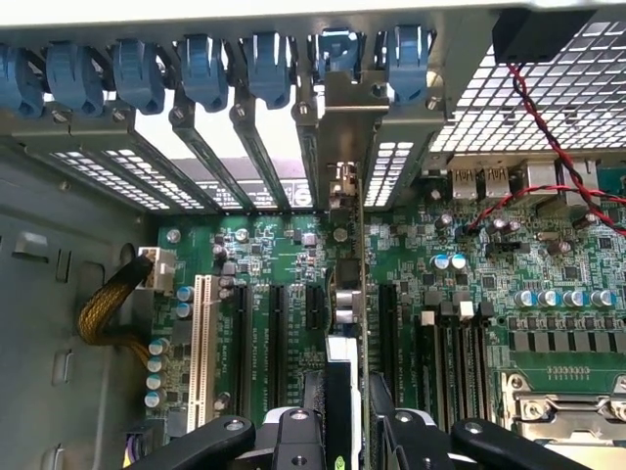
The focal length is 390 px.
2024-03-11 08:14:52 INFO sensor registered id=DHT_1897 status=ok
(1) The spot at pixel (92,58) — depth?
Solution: 0.117 metres.
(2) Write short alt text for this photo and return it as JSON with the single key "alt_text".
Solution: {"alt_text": "A robot gripper reaching into an open computer case above a green circuit board"}
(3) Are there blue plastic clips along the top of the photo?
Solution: Yes, a row of them.
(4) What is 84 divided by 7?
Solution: 12
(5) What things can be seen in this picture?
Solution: There is a green motherboard with slots and capacitors, blue plastic clips, metal slot covers, red and black wires, a bundled cable and a black gripper.
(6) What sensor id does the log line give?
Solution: DHT_1897
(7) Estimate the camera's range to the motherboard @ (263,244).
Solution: 0.228 metres.
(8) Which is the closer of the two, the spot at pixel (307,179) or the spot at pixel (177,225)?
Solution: The spot at pixel (307,179).
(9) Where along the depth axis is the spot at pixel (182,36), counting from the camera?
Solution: 0.108 metres.
